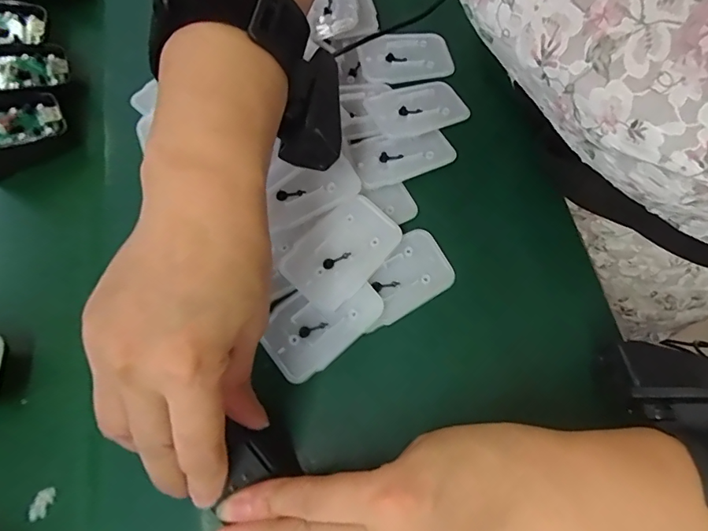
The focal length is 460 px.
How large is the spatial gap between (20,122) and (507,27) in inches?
12.54

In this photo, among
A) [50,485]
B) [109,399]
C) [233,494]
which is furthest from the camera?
[50,485]

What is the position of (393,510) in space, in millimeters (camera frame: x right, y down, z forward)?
(16, 95, 179)

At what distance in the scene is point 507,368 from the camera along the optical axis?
27.2cm

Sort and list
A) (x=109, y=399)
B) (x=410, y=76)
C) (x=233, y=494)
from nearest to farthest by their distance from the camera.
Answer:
(x=109, y=399)
(x=233, y=494)
(x=410, y=76)

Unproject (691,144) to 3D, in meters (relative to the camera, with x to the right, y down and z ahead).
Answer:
(0.123, -0.044, 0.157)

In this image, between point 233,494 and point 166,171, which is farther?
point 233,494

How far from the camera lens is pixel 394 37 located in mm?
342

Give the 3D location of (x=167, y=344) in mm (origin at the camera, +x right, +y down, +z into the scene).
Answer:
(-67, 29, 174)

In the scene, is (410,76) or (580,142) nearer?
(580,142)

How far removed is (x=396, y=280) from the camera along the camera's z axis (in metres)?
0.280

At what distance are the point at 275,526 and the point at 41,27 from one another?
0.392 meters

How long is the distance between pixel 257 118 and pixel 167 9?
0.196ft

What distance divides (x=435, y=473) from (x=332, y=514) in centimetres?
4.6

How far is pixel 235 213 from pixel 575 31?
6.30 inches

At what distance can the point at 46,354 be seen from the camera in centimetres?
30.0

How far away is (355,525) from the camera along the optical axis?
7.32 inches

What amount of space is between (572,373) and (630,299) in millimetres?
168

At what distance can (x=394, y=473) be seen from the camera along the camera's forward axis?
0.612 feet

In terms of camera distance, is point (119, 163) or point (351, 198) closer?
point (351, 198)

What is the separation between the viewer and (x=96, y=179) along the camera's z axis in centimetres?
35.9

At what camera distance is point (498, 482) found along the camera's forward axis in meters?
0.181

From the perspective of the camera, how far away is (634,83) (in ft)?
0.539
